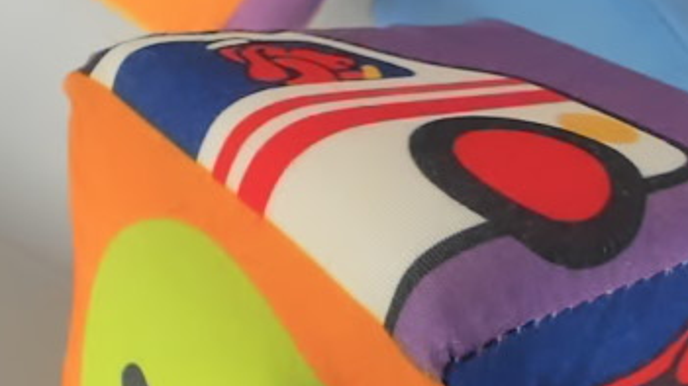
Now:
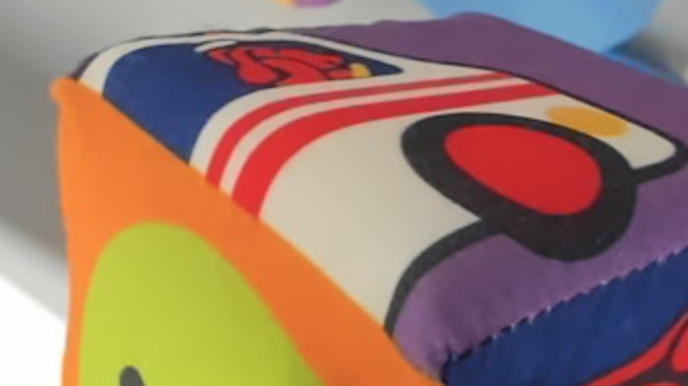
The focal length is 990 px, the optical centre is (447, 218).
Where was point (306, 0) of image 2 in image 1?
hidden
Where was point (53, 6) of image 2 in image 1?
out of view
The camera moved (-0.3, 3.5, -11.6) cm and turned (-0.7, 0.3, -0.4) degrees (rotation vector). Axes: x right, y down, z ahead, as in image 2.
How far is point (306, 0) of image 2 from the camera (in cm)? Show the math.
Same point in image 1: hidden, so can't triangulate
Depth ≈ 34.4 cm
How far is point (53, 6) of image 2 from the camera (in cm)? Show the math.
Same point in image 1: out of view, so can't triangulate
Depth ≈ 41.3 cm
